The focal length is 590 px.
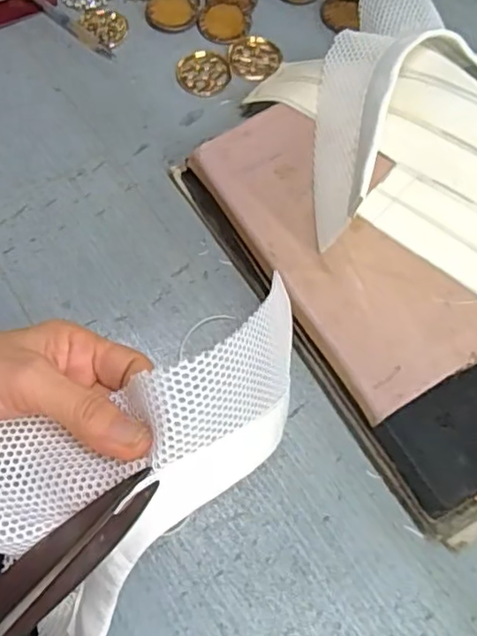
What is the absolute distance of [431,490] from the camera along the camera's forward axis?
0.385 meters

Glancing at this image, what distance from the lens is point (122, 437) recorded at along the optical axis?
26.0cm

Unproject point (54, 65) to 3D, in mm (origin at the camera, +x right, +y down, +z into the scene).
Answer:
(-163, -222, 477)

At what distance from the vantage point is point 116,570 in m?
0.263

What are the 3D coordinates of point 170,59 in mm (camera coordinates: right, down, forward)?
(-63, -226, 494)

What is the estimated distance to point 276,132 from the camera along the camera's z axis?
439 mm

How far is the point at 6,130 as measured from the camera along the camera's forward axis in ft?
1.475

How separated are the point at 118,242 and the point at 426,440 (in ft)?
0.788

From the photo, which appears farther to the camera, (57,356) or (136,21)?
(136,21)

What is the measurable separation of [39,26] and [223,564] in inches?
17.89

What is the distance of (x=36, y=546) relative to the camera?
25.8cm

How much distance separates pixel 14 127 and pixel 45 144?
0.104 feet

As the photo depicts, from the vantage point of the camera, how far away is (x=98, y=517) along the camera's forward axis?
258 mm

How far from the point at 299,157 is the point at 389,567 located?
273 mm

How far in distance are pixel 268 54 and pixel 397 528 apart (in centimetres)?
38.1

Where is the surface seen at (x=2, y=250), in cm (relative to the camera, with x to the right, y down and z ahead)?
(-18.1, -5.3, 41.7)

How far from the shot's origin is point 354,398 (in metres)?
0.397

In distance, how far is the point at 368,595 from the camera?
0.393 metres

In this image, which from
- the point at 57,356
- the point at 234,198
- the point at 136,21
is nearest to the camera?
the point at 57,356

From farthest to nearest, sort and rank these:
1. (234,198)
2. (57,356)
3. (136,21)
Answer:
1. (136,21)
2. (234,198)
3. (57,356)

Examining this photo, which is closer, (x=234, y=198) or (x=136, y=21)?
(x=234, y=198)

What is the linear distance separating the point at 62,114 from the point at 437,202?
294 mm
